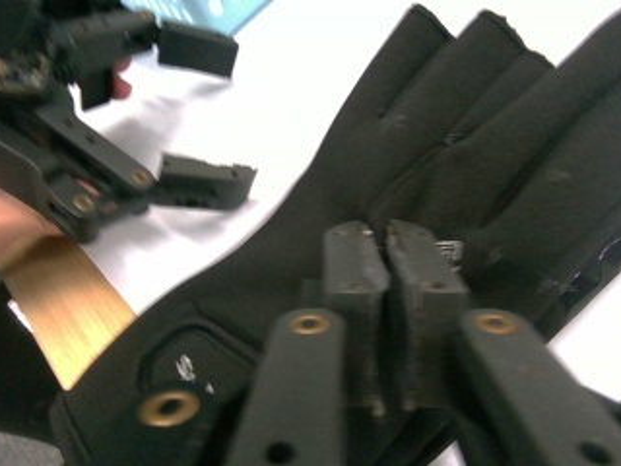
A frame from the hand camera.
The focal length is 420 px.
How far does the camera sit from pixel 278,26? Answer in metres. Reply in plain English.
I'd estimate 0.274 metres.

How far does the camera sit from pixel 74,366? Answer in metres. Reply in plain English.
I'd estimate 0.195 metres.

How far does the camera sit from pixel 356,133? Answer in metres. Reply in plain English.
I'd estimate 0.146 metres.

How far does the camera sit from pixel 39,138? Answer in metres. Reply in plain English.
I'd estimate 0.171 metres.

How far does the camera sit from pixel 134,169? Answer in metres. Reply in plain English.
I'd estimate 0.171 metres.

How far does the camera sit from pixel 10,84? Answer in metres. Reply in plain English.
I'd estimate 0.165 metres.

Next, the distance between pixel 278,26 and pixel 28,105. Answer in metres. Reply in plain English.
It's about 0.162 metres.

